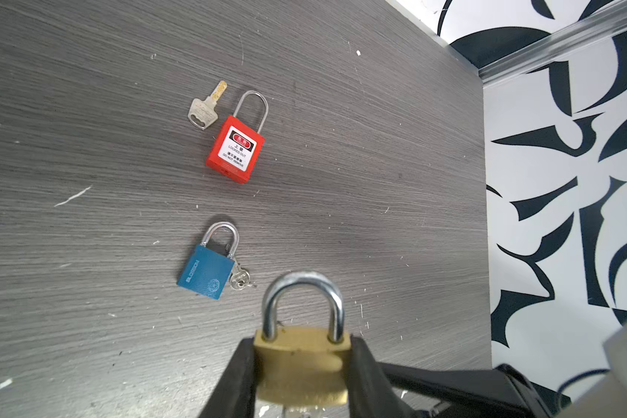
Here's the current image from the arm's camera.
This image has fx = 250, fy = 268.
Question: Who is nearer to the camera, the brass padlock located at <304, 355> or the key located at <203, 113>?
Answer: brass padlock

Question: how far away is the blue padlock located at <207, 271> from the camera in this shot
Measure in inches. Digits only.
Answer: 8.4

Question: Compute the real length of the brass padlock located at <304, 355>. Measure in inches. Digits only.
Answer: 1.9

